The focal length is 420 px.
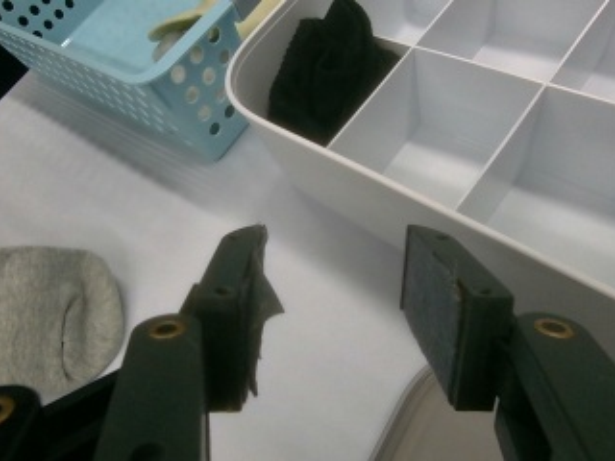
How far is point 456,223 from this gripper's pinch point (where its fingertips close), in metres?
0.048

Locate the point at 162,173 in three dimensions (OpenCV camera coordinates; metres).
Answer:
(-0.101, -0.040, 0.289)

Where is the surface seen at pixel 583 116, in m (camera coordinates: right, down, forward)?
(0.111, -0.046, 0.170)

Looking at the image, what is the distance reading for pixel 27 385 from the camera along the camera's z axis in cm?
25.3

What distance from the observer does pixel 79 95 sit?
1.186 ft

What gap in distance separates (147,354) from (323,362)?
15.0 centimetres

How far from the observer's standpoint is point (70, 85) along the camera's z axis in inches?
12.87

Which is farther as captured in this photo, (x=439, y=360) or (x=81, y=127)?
(x=81, y=127)

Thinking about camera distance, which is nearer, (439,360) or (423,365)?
(439,360)

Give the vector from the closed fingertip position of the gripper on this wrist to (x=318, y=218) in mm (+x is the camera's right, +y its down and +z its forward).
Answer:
(0, -14, 124)

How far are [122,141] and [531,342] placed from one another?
12.60 inches

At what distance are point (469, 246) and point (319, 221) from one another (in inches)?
4.05

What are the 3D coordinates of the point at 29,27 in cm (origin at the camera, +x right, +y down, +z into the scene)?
(-26.2, -19.2, 38.4)

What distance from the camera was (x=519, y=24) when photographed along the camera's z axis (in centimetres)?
23.9

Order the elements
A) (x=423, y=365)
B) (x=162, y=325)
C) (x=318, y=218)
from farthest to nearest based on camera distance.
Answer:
(x=318, y=218), (x=423, y=365), (x=162, y=325)

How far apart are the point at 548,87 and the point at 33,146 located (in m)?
0.378

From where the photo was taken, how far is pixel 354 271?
216 millimetres

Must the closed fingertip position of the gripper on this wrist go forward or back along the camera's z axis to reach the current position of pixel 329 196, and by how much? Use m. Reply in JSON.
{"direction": "forward", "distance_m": 0.100}

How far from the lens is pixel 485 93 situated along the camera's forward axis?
0.193 metres

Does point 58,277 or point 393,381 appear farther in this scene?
point 58,277

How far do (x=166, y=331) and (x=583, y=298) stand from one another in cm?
11.5

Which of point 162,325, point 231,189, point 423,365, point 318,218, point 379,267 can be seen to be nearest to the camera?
point 162,325

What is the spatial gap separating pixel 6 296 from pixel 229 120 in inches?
7.87

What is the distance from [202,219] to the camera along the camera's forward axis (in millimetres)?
261

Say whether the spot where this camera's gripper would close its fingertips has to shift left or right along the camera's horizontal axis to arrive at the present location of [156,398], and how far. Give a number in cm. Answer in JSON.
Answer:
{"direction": "left", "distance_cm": 2.5}

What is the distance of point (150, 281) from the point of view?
253 millimetres

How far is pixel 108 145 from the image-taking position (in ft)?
1.051
